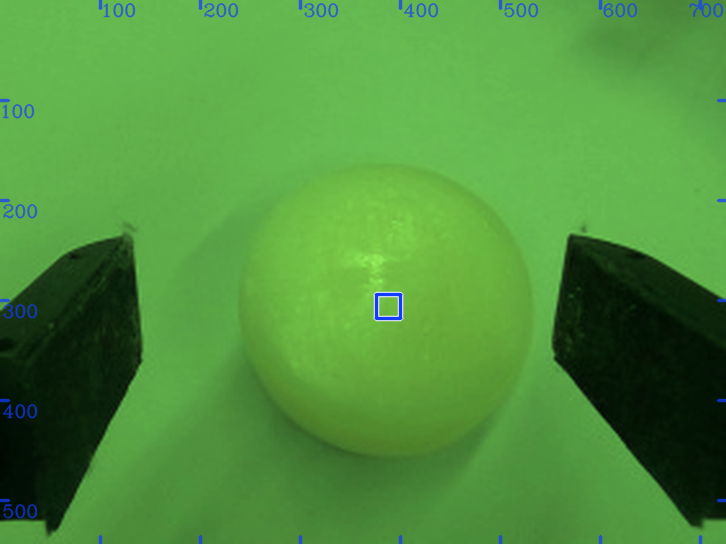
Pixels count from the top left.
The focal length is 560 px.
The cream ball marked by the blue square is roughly 6.4 centimeters across.
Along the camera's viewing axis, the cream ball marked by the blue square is 11.6 centimeters out.
